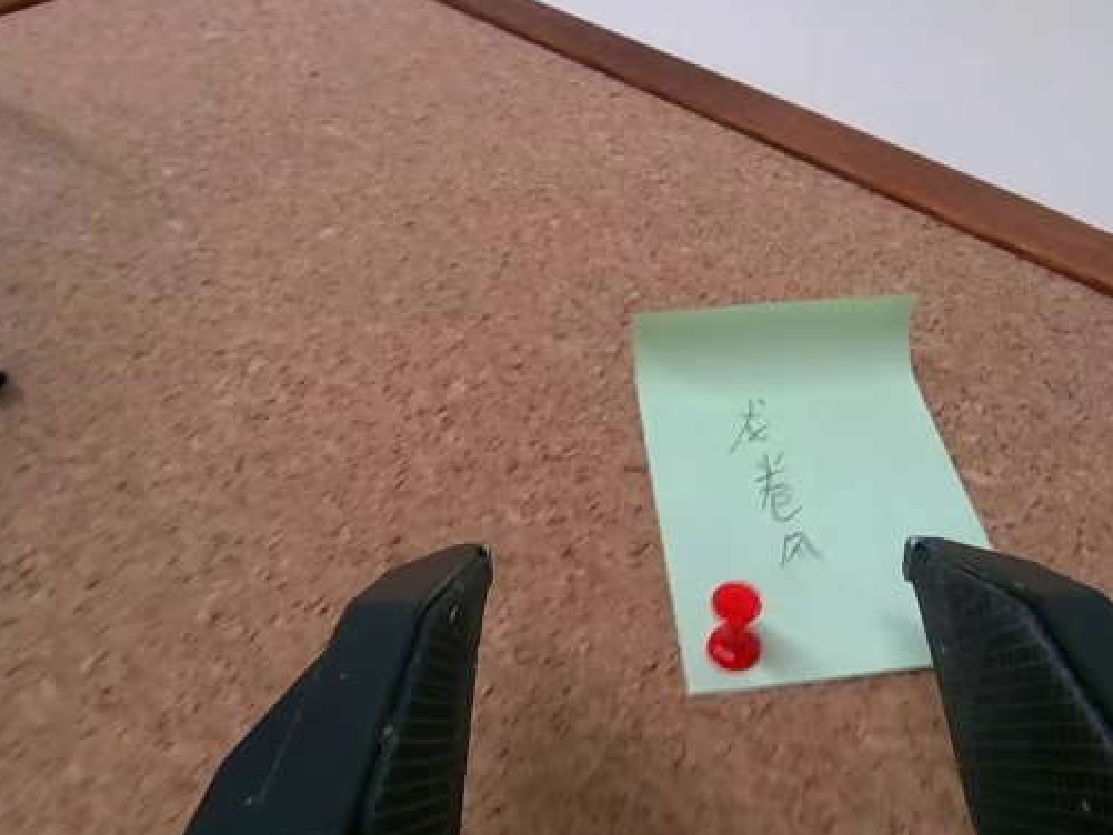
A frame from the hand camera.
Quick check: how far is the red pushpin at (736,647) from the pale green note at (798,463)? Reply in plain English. Just about 3.9cm.
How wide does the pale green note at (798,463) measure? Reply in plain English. The pale green note at (798,463): about 5.1cm.
